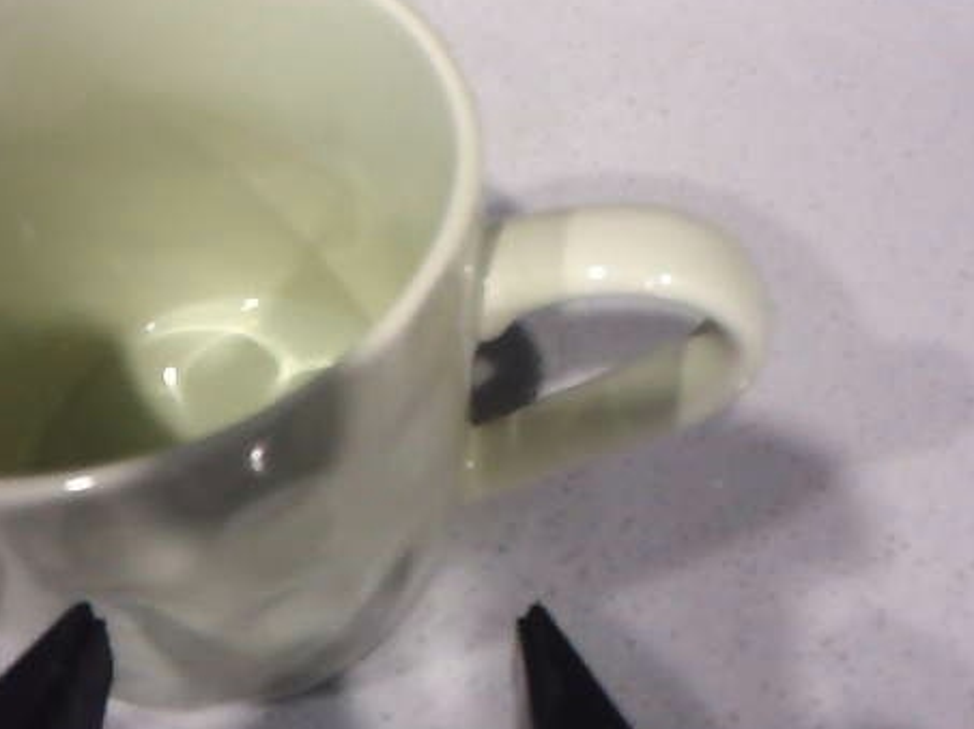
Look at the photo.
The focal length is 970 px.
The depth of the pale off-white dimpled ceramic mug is 18.2 centimetres.
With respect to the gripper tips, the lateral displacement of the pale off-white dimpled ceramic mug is 4.8 centimetres left.
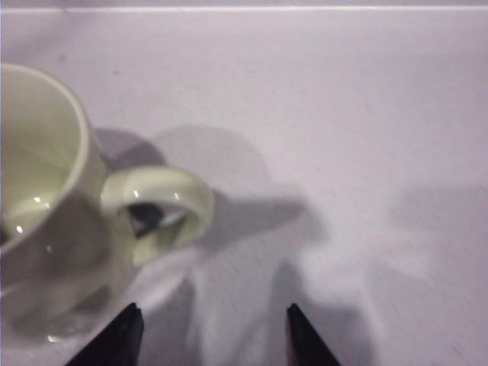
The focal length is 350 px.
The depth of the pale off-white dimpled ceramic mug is 11.3 centimetres.
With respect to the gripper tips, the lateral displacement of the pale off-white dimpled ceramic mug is 4.9 centimetres left.
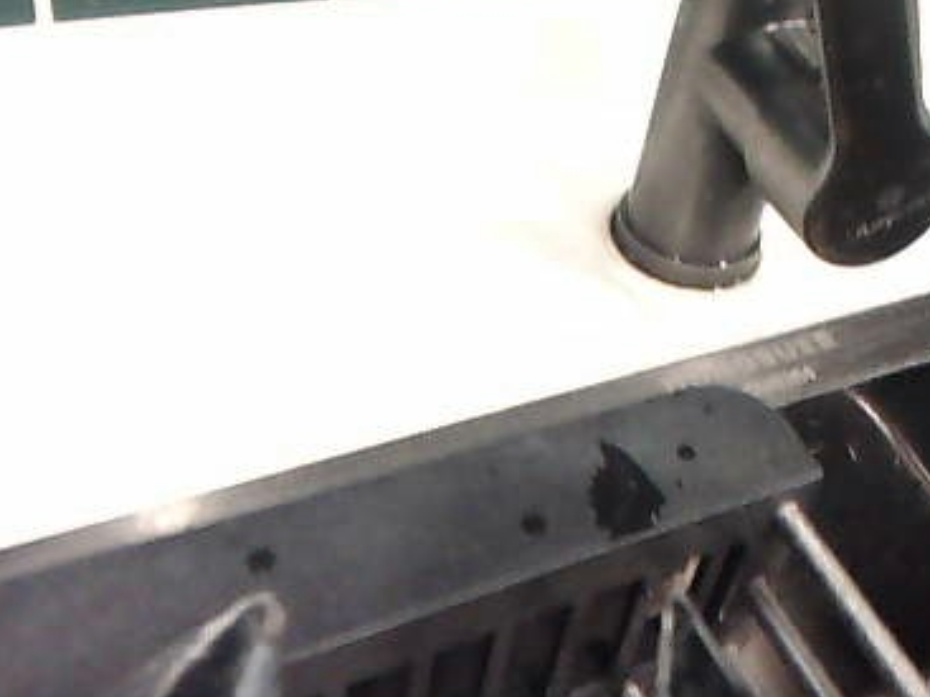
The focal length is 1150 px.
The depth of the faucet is 28.5 centimetres.
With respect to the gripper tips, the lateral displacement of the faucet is 5.9 centimetres right.
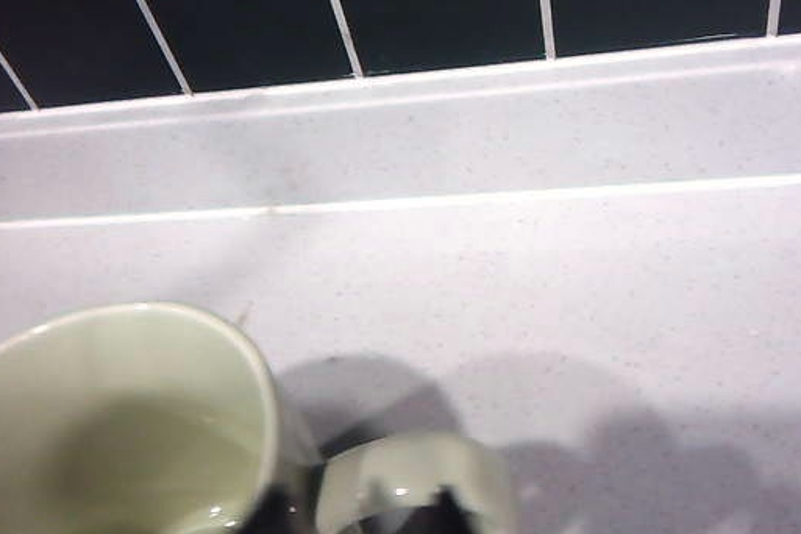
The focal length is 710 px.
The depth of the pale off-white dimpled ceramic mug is 17.3 centimetres.
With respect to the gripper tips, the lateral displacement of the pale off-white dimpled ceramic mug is 7.2 centimetres left.
